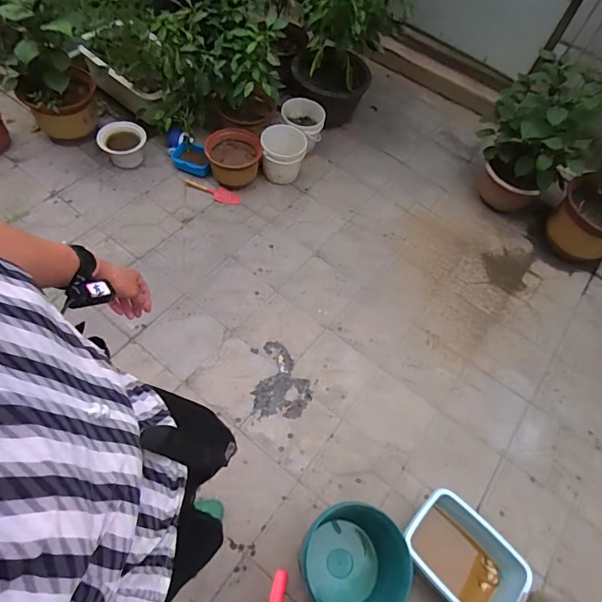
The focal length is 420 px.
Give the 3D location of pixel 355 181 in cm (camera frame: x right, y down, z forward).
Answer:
(24.6, -54.4, 189.2)

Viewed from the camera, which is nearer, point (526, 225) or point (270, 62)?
point (270, 62)

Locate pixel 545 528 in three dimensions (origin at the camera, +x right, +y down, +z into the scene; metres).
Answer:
(0.744, 0.691, 1.262)

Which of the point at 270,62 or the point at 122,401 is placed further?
the point at 270,62

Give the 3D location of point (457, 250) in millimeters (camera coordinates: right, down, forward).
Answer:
(663, -213, 1765)

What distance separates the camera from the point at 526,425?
1.410m

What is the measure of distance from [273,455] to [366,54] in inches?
76.13

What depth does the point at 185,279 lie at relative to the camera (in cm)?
153.9

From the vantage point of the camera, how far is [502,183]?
5.709ft

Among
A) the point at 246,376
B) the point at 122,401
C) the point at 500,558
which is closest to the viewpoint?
the point at 122,401

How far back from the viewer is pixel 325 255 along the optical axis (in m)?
1.683

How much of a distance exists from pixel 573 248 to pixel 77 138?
2.064 metres

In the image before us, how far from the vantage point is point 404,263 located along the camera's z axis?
1.723 meters

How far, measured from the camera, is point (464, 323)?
63.51 inches

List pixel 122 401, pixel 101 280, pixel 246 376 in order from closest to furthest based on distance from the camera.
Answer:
pixel 122 401 → pixel 101 280 → pixel 246 376

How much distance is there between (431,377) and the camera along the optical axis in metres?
1.493

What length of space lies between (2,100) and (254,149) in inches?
40.91

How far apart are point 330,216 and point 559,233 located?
0.948m

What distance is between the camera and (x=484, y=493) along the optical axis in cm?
128.8

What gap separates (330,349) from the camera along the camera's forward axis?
4.891ft

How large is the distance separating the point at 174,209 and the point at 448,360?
121.8 cm

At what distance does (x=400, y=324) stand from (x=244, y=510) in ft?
2.741

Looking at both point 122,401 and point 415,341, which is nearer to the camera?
point 122,401
